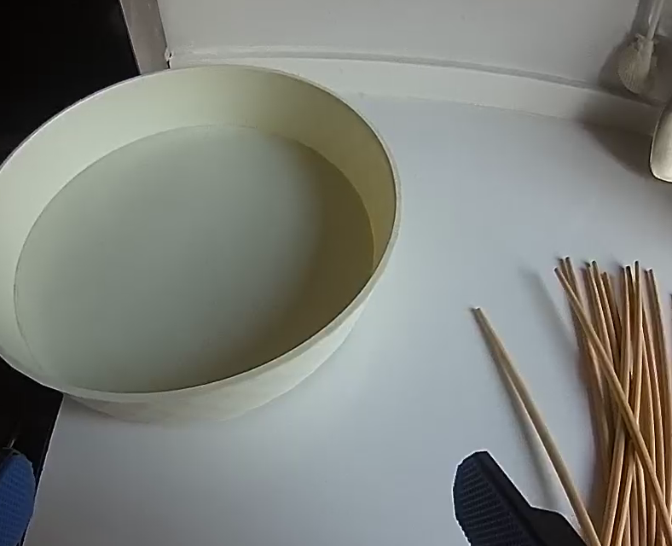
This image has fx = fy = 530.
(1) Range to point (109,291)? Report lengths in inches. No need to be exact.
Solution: 13 in
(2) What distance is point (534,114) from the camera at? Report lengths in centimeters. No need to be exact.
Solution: 51 cm
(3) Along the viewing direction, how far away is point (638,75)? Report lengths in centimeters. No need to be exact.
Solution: 44 cm
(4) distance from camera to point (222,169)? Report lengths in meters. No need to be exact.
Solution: 0.40 m
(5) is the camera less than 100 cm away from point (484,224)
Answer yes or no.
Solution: yes
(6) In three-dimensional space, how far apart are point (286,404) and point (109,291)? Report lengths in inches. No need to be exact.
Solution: 6 in
